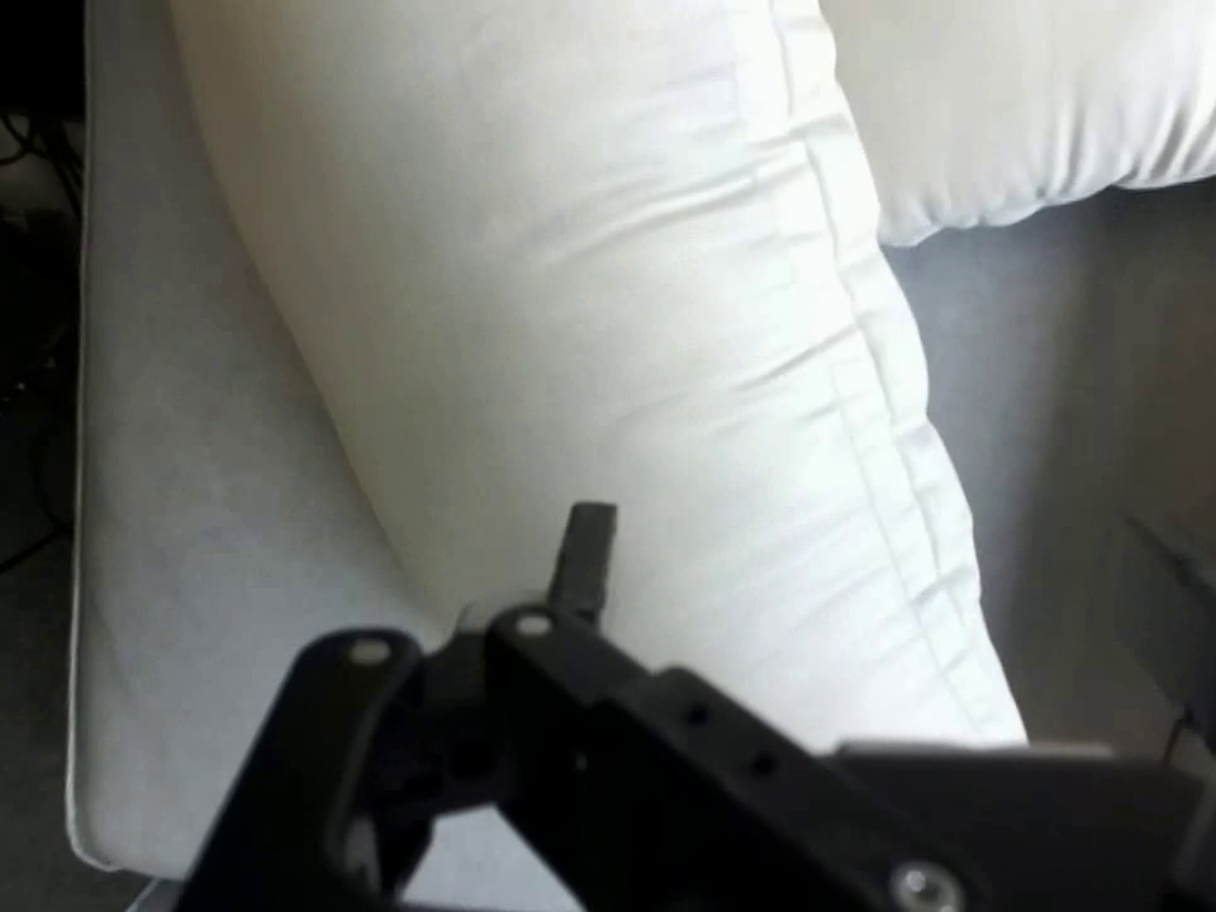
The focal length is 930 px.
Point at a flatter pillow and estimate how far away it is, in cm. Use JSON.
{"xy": [551, 194], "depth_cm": 23.1}
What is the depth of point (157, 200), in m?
0.451
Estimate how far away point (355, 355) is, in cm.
28.0
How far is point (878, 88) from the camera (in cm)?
32.0
